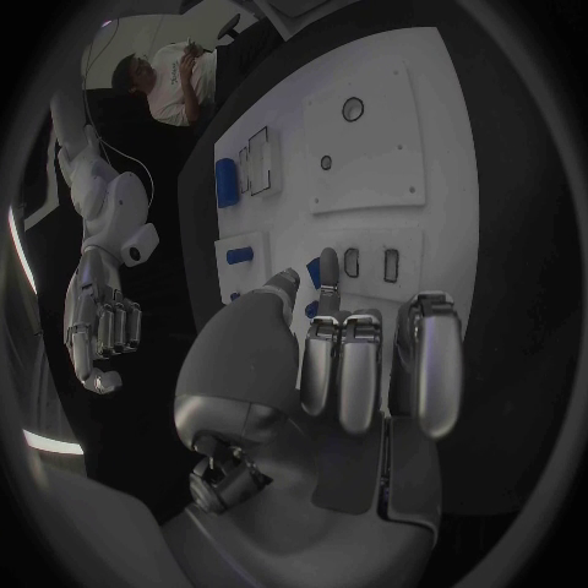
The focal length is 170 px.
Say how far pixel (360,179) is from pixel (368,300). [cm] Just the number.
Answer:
9.3
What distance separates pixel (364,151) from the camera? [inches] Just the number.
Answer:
4.7
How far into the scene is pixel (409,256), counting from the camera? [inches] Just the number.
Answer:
4.6
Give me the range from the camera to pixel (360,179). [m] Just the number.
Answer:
0.128
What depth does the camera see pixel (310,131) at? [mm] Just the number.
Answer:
143
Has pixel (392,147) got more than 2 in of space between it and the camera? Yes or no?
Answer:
Yes
